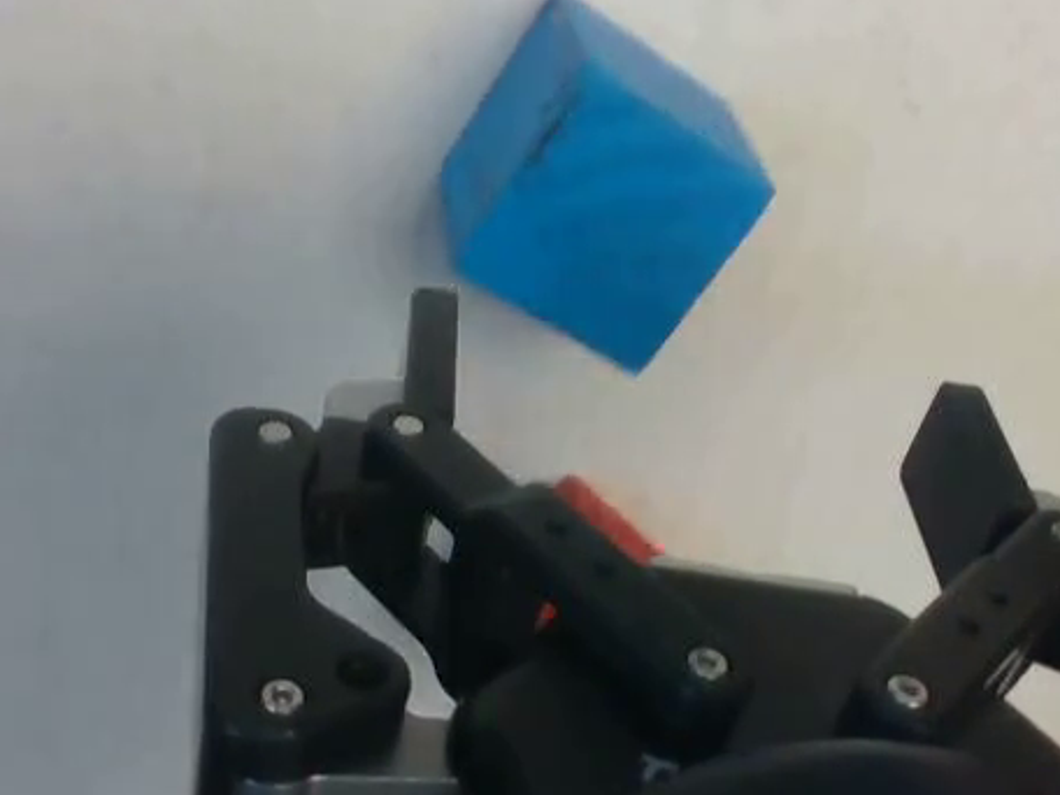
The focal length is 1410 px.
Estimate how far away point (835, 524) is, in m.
0.400
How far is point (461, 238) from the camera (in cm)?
28.9
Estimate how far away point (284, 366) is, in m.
0.355
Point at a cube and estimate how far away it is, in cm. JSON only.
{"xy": [600, 184], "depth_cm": 27.8}
